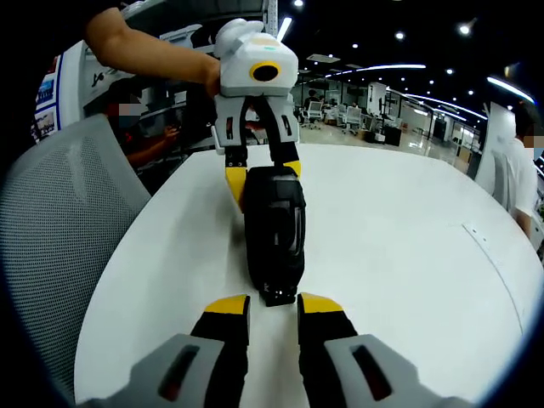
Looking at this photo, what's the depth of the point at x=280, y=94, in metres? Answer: 0.168m
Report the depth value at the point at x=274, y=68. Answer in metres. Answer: 0.124m
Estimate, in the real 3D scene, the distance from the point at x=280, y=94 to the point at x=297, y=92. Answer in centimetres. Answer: 608.1cm
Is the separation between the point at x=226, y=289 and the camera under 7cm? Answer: Nope
